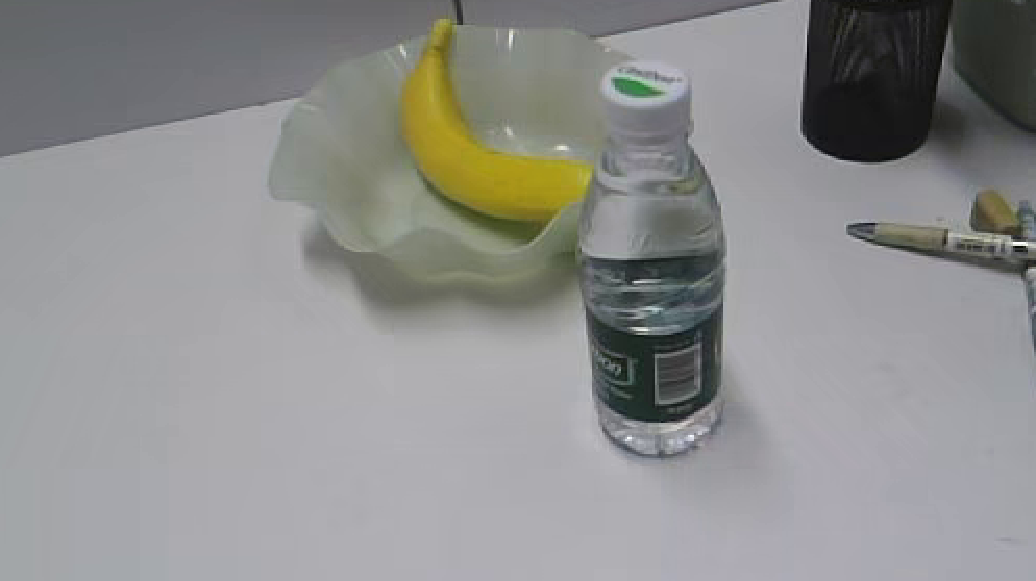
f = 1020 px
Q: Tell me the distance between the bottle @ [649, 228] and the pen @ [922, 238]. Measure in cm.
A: 22.1cm.
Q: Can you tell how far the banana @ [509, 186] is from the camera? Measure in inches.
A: 21.2in.
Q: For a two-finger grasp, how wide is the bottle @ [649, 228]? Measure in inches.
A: 2.2in.
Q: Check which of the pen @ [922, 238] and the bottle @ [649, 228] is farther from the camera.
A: The pen.
